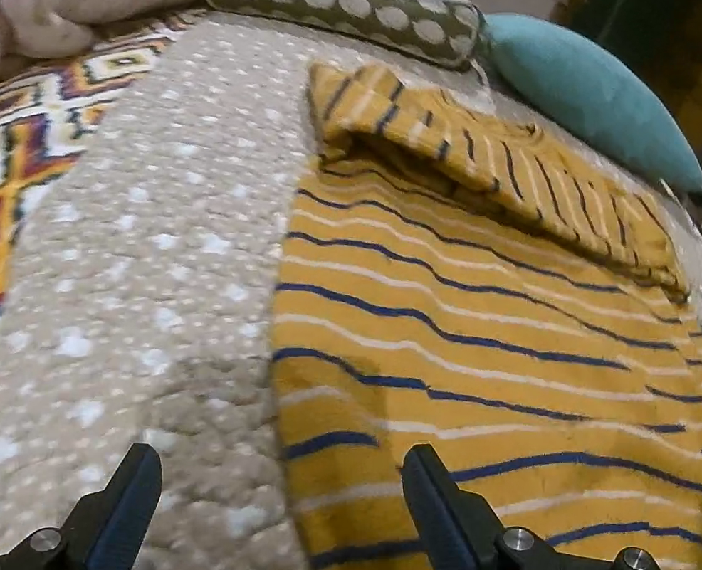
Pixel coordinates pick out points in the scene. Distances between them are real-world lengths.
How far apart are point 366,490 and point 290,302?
3.93 inches

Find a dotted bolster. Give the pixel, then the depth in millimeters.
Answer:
[344,10], 536 millimeters

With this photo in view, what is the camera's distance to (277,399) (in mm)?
171

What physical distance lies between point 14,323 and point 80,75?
322mm

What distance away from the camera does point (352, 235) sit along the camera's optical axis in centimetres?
25.1

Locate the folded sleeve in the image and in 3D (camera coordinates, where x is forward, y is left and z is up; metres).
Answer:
(501,159), at (0.354, -0.132, 0.110)

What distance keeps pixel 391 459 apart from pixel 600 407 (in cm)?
15.6

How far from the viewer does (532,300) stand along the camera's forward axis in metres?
0.272

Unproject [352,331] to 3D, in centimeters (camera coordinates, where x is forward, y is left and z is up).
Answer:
(20.3, -0.1, -2.1)

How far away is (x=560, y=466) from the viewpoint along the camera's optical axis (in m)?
0.178

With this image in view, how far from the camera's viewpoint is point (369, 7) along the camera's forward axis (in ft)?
1.741

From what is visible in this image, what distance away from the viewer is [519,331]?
250 mm

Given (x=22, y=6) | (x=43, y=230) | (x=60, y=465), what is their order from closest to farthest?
(x=60, y=465), (x=43, y=230), (x=22, y=6)

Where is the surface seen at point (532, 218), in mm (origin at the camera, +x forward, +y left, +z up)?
(323, -144, 54)

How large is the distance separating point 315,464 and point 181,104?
0.309 meters

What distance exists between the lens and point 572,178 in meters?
0.407

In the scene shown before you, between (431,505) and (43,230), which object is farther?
(43,230)

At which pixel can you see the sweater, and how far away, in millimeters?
[487,373], 221 millimeters

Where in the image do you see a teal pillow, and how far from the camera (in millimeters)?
(594, 88), 534 millimeters

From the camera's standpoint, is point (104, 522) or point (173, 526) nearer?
point (104, 522)

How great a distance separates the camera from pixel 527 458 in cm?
17.9
